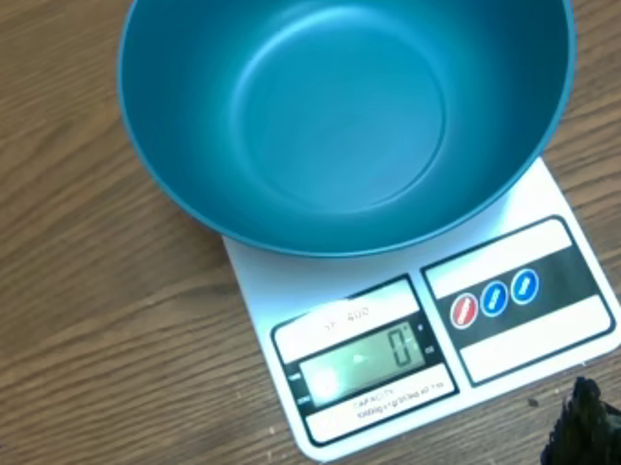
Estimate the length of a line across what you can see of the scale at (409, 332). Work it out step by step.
Real size ≈ 15.3 cm
Edges: (263, 356), (585, 239)
Size in the image = √((585 − 263)² + (356 − 239)²) = 343 px
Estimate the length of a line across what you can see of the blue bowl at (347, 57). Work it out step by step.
Real size ≈ 16.6 cm
Edges: (119, 70), (572, 70)
Size in the image = 572 − 119 = 453 px
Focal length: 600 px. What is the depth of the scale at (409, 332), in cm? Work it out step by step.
Distance = focal length × real size / size in the image = 600 × 15.3 / 343 = 26.8 cm
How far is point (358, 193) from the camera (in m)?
0.271
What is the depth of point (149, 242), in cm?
31.7
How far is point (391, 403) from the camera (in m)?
0.259
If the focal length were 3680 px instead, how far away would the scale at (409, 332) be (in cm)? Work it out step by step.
Distance = focal length × real size / size in the image = 3680 × 15.3 / 343 = 164.2 cm
